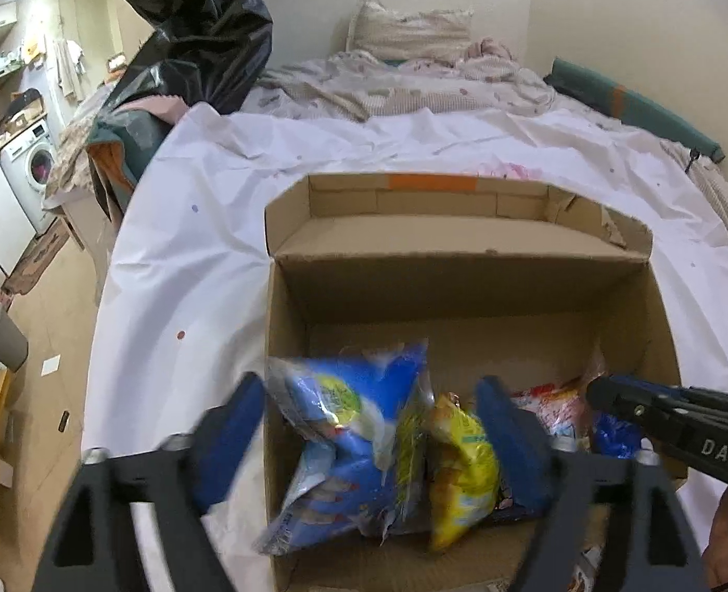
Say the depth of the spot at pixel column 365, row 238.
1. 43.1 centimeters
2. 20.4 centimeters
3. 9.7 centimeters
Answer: 2
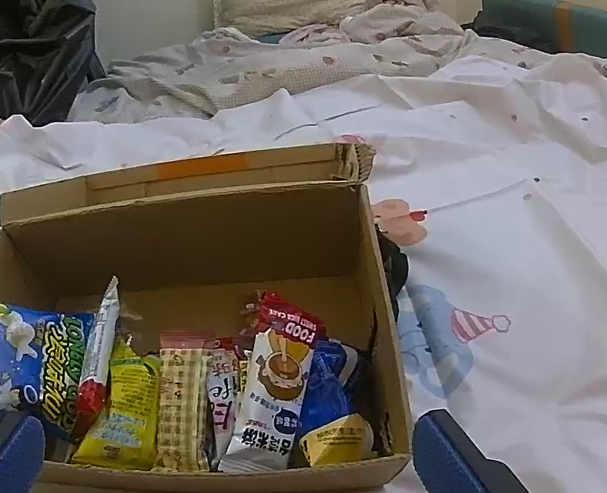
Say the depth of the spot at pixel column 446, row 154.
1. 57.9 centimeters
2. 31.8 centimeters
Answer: 1
